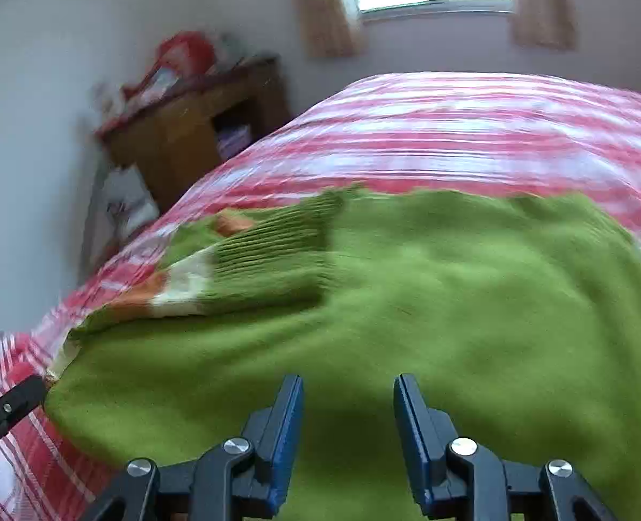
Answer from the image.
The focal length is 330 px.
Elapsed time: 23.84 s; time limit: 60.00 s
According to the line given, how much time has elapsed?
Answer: The elapsed time is 23.84 s.
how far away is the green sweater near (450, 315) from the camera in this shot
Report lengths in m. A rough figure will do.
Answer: 0.16 metres
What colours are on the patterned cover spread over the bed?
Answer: Red or pink and white
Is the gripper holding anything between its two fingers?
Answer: No, its fingers are open with nothing gripped between them.
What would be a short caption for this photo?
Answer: Robot gripper above a garment on a bed
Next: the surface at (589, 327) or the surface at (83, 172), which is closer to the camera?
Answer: the surface at (589, 327)
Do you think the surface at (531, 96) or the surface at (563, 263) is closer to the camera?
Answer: the surface at (563, 263)
